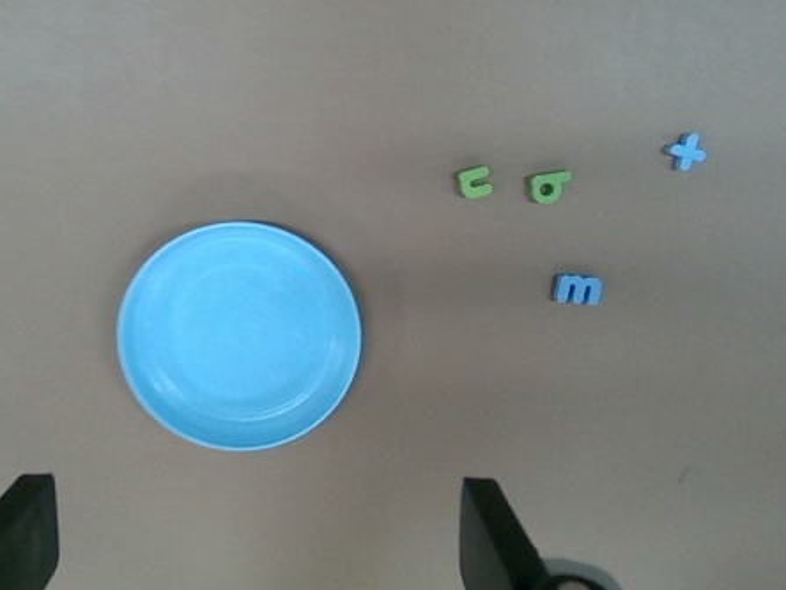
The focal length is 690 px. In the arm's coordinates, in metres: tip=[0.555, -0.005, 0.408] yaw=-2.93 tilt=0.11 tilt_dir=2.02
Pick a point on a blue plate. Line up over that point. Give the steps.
Blue plate: pixel (238, 316)
Spot straight below the gripper: (275, 238)
Offset right in the image ≈ -0.033 m
Offset up in the image ≈ -0.069 m
Image right, in the arm's axes = (cos(yaw), sin(yaw)) = (cos(-2.93), sin(-2.93)) = (-0.978, -0.210)
Image up, in the arm's axes = (-sin(yaw), cos(yaw)) = (0.210, -0.978)
Move = offset right × image right + offset up × image up = -0.033 × (-0.978, -0.210) + (-0.069) × (0.210, -0.978) = (0.018, 0.074) m
New position = tip + move = (0.555, -0.005) + (0.018, 0.074) = (0.573, 0.069) m
Distance to move = √(0.018² + 0.074²) = 0.076 m
Already lined up (within 0.02 m)? 0.076 ≥ 0.02, so no
